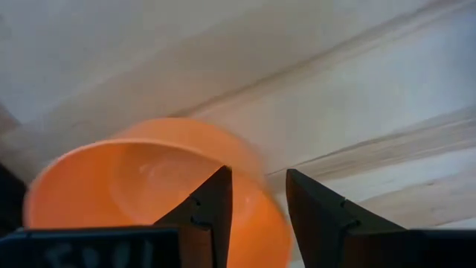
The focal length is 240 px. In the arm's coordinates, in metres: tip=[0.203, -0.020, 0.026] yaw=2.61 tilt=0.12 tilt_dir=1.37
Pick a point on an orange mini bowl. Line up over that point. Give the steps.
Orange mini bowl: pixel (114, 184)
Going straight down, the gripper lands at: (256, 148)
Gap right in the picture ≈ -0.085 m
Gap up in the picture ≈ -0.023 m
Picture right, in the arm's axes = (cos(yaw), sin(yaw)) = (cos(2.61), sin(2.61)) = (-0.862, 0.507)
Picture up, in the arm's axes = (-sin(yaw), cos(yaw)) = (-0.507, -0.862)
Move = gap right * picture right + gap up * picture up = -0.085 * (-0.862, 0.507) + (-0.023) * (-0.507, -0.862) = (0.085, -0.023) m
Target = tip + move = (0.203, -0.020) + (0.085, -0.023) = (0.288, -0.043) m
Distance to move = sqrt(0.085^2 + (-0.023)^2) = 0.088 m
Lined up before the move (within 0.02 m)? 0.088 >= 0.02, so no
